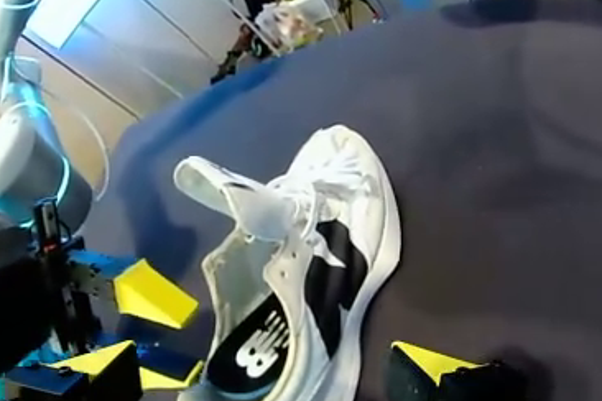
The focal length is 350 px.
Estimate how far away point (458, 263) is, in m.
0.237
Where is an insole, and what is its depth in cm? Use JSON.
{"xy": [244, 368], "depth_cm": 21.7}
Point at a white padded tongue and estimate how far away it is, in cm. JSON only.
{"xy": [259, 209], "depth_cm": 19.4}
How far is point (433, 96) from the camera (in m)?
0.322
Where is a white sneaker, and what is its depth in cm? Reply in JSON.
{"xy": [303, 265], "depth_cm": 21.9}
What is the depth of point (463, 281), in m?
0.228
